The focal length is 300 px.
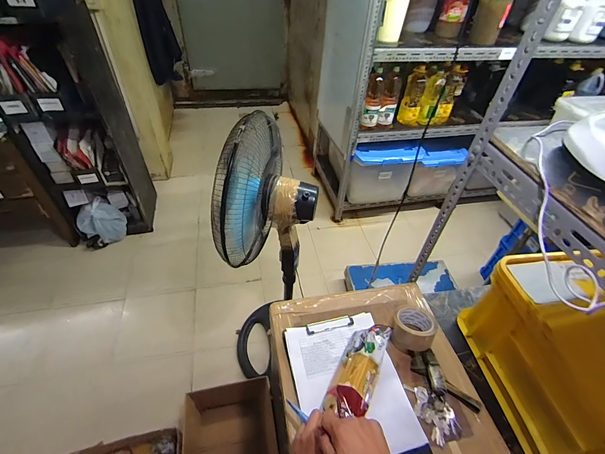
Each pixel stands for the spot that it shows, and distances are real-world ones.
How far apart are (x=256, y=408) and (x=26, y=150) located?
1.853 metres

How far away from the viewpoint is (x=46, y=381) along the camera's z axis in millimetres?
1594

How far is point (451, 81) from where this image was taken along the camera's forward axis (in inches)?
76.43

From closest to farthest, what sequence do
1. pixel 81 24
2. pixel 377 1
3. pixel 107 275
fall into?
1. pixel 377 1
2. pixel 81 24
3. pixel 107 275

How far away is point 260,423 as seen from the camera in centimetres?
140.7

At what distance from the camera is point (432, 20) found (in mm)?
1905

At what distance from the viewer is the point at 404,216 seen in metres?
2.580

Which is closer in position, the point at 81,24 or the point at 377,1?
the point at 377,1

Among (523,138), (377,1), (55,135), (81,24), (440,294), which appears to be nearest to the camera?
(523,138)

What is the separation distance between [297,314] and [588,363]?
23.15 inches

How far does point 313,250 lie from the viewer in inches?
85.47

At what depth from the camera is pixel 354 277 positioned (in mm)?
1848

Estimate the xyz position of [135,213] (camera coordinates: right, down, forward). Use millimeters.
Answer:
(-1199, -96, 2190)

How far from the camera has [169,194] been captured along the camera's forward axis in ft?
8.251

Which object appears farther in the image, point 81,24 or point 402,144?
point 402,144

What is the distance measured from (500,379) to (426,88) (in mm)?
1736

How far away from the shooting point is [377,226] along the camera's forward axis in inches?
97.63

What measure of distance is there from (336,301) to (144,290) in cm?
160.0

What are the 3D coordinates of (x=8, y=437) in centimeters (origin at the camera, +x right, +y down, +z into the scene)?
(-135.4, 96.9, 140.5)

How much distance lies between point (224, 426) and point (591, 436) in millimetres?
1260

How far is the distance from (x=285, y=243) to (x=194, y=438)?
88.3cm

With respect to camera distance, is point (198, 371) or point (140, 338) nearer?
point (198, 371)

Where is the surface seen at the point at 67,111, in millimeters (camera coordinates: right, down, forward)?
(-1200, -592, 1558)
